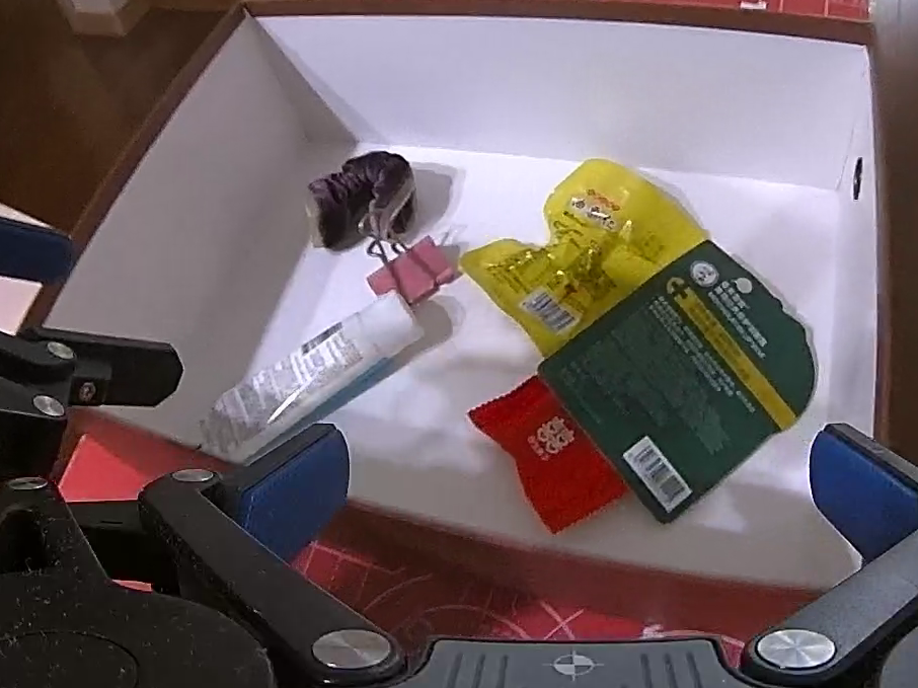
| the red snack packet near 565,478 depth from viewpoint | 31.3 centimetres. |
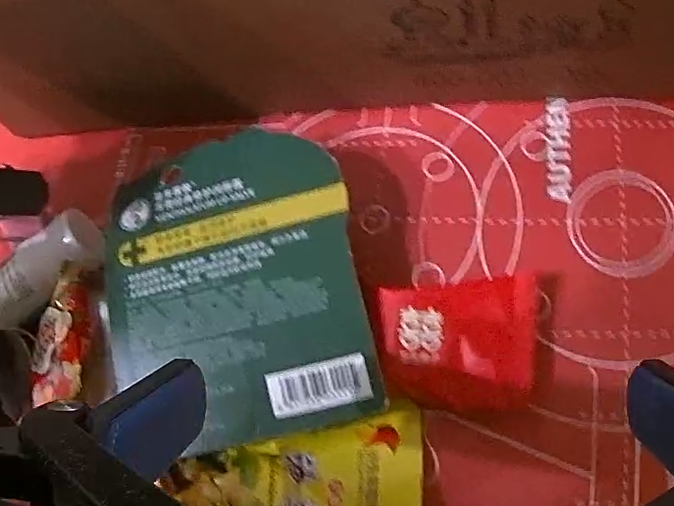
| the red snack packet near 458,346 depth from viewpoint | 21.7 centimetres. |
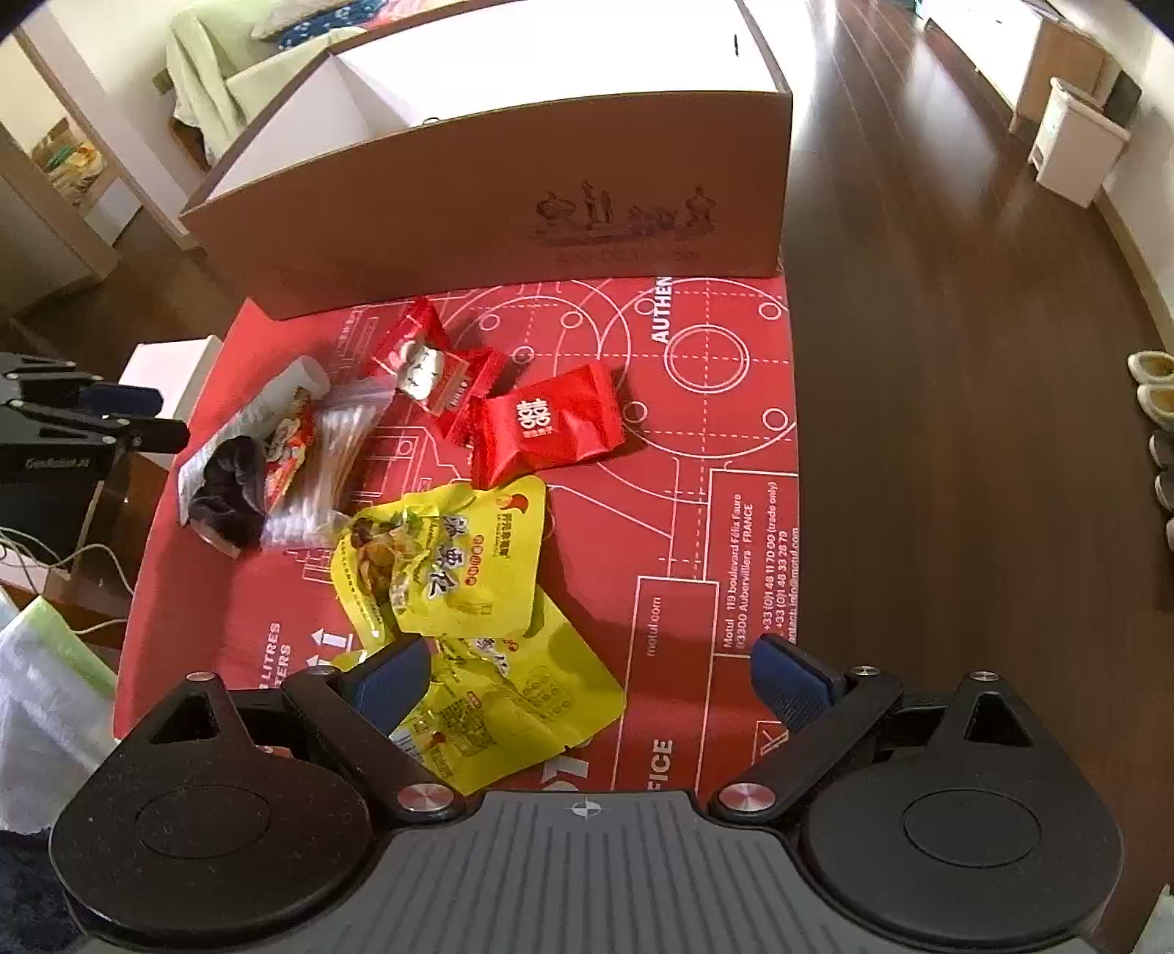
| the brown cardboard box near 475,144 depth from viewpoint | 20.4 centimetres. |
